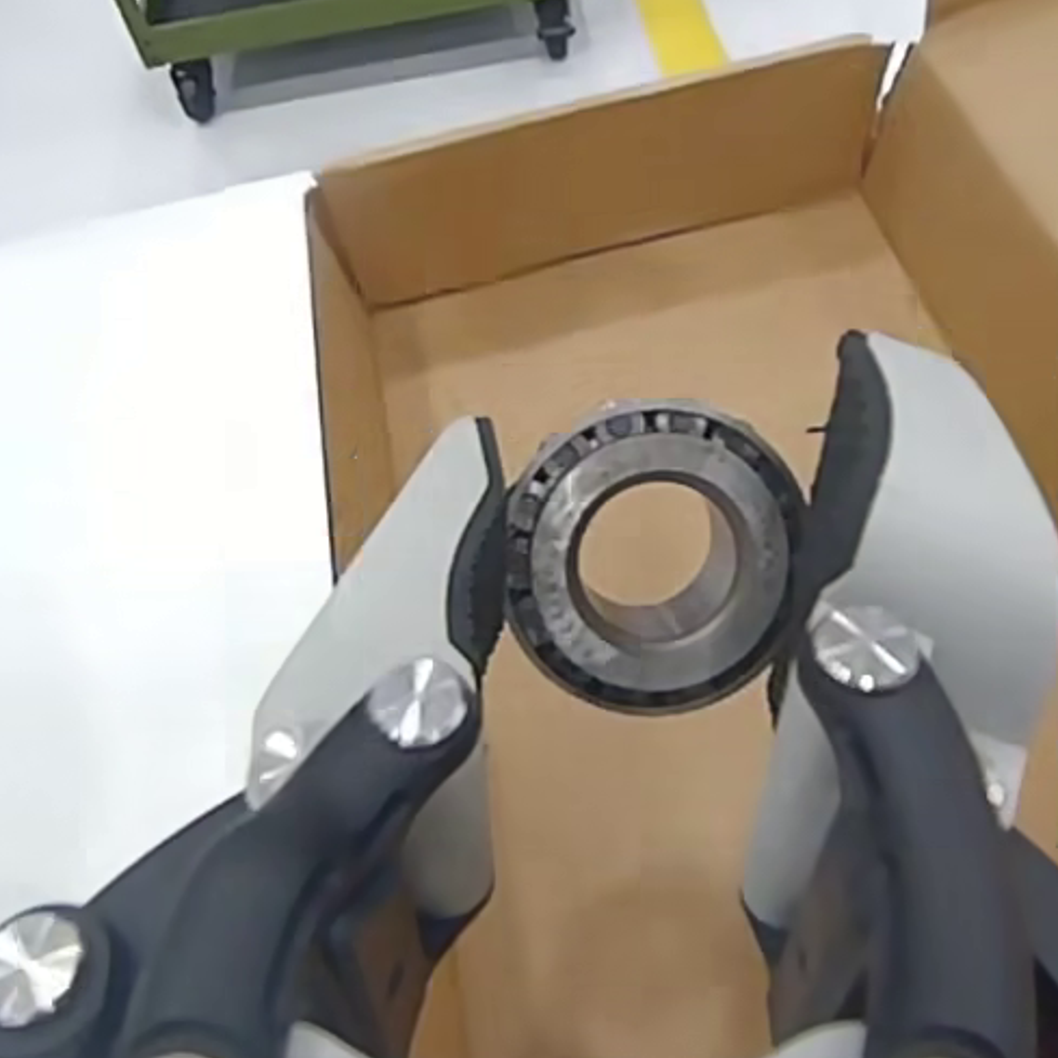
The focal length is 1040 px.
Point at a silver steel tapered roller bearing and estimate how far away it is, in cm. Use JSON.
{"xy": [654, 632], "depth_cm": 12.3}
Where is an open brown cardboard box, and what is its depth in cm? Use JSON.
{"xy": [602, 167], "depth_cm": 37.3}
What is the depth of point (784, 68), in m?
0.357
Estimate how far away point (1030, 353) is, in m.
0.307
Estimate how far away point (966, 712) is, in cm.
9.2
